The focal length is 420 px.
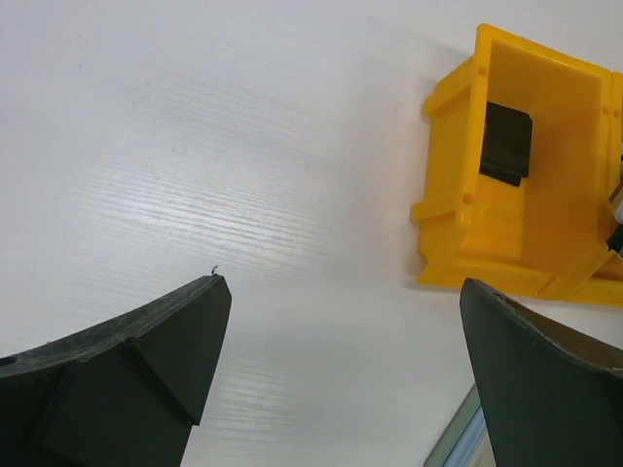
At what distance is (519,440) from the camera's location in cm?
8.9

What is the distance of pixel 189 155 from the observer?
0.300m

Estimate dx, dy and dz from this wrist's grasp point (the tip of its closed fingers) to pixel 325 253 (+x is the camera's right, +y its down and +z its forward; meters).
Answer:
(0.000, -0.003, 0.165)

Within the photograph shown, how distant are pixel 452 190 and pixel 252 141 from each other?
0.145 metres

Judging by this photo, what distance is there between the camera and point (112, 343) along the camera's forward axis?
8.9 cm

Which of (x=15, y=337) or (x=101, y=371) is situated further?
(x=15, y=337)

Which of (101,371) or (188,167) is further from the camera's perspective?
(188,167)

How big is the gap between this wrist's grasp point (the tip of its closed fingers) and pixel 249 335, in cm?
16.6

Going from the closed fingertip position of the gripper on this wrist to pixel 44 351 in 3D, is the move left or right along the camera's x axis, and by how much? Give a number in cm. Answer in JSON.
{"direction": "left", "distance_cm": 6.3}

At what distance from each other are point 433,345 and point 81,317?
9.72 inches

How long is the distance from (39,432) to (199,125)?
0.262 metres

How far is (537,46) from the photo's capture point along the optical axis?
28.5cm

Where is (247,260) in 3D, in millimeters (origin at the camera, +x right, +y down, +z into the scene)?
(-44, 19, 302)

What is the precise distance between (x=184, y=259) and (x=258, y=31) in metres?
0.175

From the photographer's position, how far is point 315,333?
30.7 cm

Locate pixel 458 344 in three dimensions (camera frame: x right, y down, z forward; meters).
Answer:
(0.119, 0.090, 0.330)

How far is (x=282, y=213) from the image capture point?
31.0 centimetres

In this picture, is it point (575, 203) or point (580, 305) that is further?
point (580, 305)

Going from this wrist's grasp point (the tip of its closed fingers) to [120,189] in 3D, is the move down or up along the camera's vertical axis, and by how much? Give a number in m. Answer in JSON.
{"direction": "up", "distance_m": 0.047}

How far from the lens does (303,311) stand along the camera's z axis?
30.6cm

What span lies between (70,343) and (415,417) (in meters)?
0.286

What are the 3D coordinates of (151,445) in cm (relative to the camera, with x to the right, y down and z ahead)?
(-3.6, 4.8, 9.9)

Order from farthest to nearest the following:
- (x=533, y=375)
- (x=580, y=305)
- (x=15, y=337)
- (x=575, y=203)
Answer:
(x=580, y=305), (x=575, y=203), (x=15, y=337), (x=533, y=375)

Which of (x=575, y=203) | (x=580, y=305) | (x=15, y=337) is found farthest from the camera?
(x=580, y=305)

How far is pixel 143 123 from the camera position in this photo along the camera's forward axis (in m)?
0.296

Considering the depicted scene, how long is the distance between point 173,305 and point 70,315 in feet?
0.652

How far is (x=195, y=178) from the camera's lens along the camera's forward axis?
29.9 cm
